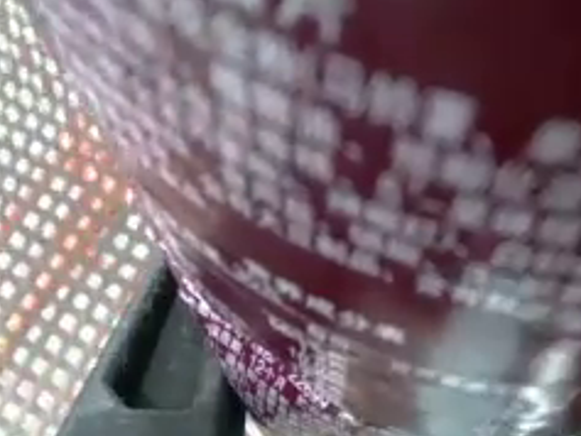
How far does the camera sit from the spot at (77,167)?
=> 38.4 centimetres
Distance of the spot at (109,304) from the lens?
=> 35.7 centimetres
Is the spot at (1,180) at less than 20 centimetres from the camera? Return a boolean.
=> False
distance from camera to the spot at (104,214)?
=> 37.4 centimetres
